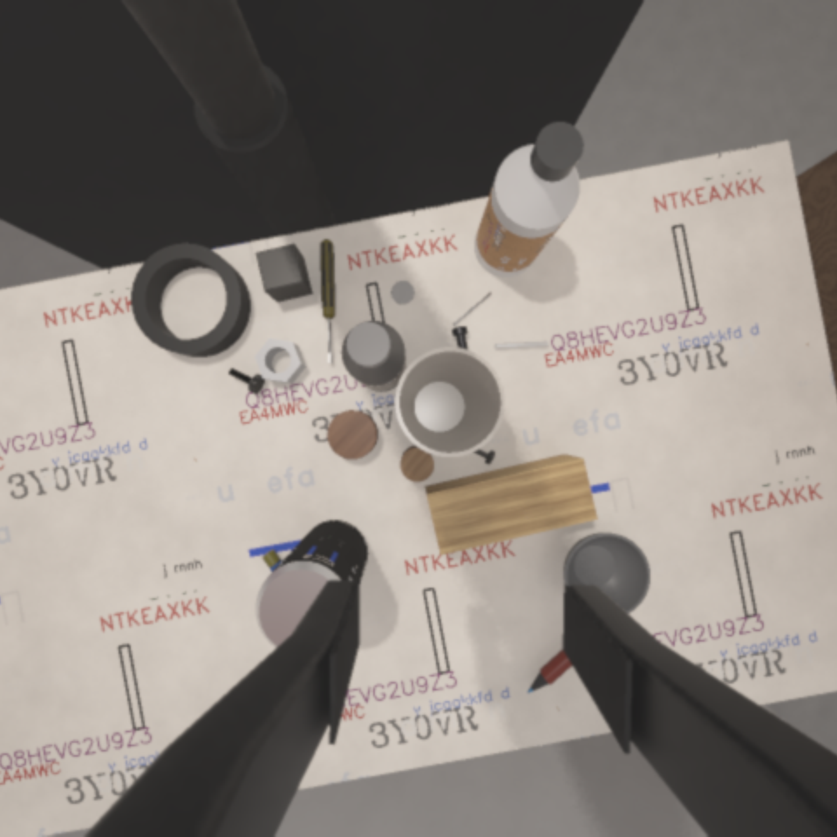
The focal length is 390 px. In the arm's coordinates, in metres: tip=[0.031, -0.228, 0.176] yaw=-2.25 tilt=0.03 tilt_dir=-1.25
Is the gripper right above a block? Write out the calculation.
Block: at (510, 503)
Spot straight below the gripper: (426, 479)
Offset right in the picture ≈ 0.071 m
Offset up in the picture ≈ -0.012 m
Picture right, in the arm's axes = (cos(yaw), sin(yaw)) = (cos(-2.25), sin(-2.25)) = (-0.628, -0.778)
Picture up, in the arm's axes = (-sin(yaw), cos(yaw)) = (0.778, -0.628)
Move = offset right * picture right + offset up * picture up = 0.071 * (-0.628, -0.778) + (-0.012) * (0.778, -0.628) = (-0.054, -0.048) m
New position = tip + move = (0.031, -0.228) + (-0.054, -0.048) = (-0.023, -0.276) m
Distance to move = sqrt((-0.054)^2 + (-0.048)^2) = 0.072 m
Lined up (within 0.02 m)? 0.072 >= 0.02, so no
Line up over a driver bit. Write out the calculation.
Driver bit: at (522, 346)
Spot straight below the gripper: (426, 479)
Offset right in the picture ≈ 0.090 m
Offset up in the picture ≈ 0.133 m
Picture right, in the arm's axes = (cos(yaw), sin(yaw)) = (cos(-2.25), sin(-2.25)) = (-0.628, -0.778)
Picture up, in the arm's axes = (-sin(yaw), cos(yaw)) = (0.778, -0.628)
Move = offset right * picture right + offset up * picture up = 0.090 * (-0.628, -0.778) + 0.133 * (0.778, -0.628) = (0.047, -0.154) m
New position = tip + move = (0.031, -0.228) + (0.047, -0.154) = (0.078, -0.382) m
Distance to move = sqrt(0.047^2 + (-0.154)^2) = 0.161 m
Lined up to begin with (within 0.02 m)? 0.161 >= 0.02, so no
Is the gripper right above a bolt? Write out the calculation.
Bolt: at (461, 337)
Spot straight below the gripper: (426, 479)
Offset right in the picture ≈ 0.030 m
Offset up in the picture ≈ 0.140 m
Picture right, in the arm's axes = (cos(yaw), sin(yaw)) = (cos(-2.25), sin(-2.25)) = (-0.628, -0.778)
Picture up, in the arm's axes = (-sin(yaw), cos(yaw)) = (0.778, -0.628)
Move = offset right * picture right + offset up * picture up = 0.030 * (-0.628, -0.778) + 0.140 * (0.778, -0.628) = (0.090, -0.111) m
New position = tip + move = (0.031, -0.228) + (0.090, -0.111) = (0.121, -0.339) m
Distance to move = sqrt(0.090^2 + (-0.111)^2) = 0.143 m
Lined up (within 0.02 m)? 0.143 >= 0.02, so no
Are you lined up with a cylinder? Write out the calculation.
Cylinder: at (415, 464)
Spot straight below the gripper: (426, 479)
Offset right in the picture ≈ -0.012 m
Offset up in the picture ≈ 0.020 m
Picture right, in the arm's axes = (cos(yaw), sin(yaw)) = (cos(-2.25), sin(-2.25)) = (-0.628, -0.778)
Picture up, in the arm's axes = (-sin(yaw), cos(yaw)) = (0.778, -0.628)
Move = offset right * picture right + offset up * picture up = -0.012 * (-0.628, -0.778) + 0.020 * (0.778, -0.628) = (0.023, -0.003) m
New position = tip + move = (0.031, -0.228) + (0.023, -0.003) = (0.054, -0.231) m
Distance to move = sqrt(0.023^2 + (-0.003)^2) = 0.023 m
Lined up (within 0.02 m)? 0.023 >= 0.02, so no
